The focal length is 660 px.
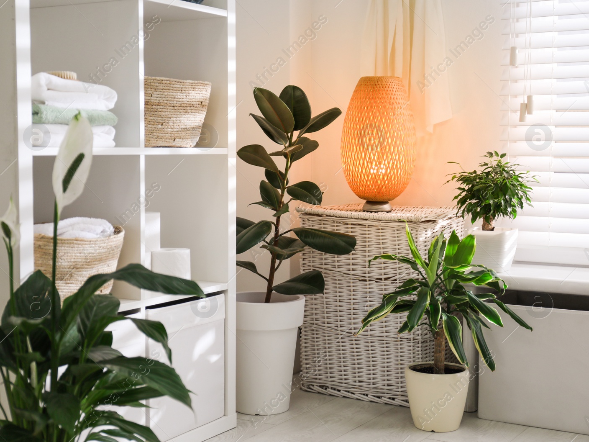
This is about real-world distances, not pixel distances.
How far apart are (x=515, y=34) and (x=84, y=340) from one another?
2.16m

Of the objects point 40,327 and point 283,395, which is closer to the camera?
point 40,327

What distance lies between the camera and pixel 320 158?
10.3ft

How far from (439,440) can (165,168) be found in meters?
1.34

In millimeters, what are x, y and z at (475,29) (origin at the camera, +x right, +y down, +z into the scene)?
(758, -802, 2769)

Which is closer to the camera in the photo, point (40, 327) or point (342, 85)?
point (40, 327)

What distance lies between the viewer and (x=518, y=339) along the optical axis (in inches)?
92.3

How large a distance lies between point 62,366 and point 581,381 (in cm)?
168

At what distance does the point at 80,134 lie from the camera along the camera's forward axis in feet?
4.00

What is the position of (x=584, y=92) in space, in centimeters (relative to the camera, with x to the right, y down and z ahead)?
(114, -50, 260)

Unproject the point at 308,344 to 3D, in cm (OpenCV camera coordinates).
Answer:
(6, 51, 274)

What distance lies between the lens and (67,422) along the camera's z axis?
1.13 m

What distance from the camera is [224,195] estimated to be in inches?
90.0

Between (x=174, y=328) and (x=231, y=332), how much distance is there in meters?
0.28

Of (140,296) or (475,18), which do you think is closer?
(140,296)

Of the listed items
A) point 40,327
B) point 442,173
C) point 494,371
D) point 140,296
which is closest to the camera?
point 40,327

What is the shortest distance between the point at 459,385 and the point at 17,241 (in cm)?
159

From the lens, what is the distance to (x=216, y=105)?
2277 mm

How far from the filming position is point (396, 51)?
2809 millimetres

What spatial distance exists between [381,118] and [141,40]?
103 centimetres

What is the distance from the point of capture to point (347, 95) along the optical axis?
303cm

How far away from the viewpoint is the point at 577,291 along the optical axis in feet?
7.62

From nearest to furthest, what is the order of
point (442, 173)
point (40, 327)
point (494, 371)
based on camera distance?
point (40, 327) < point (494, 371) < point (442, 173)
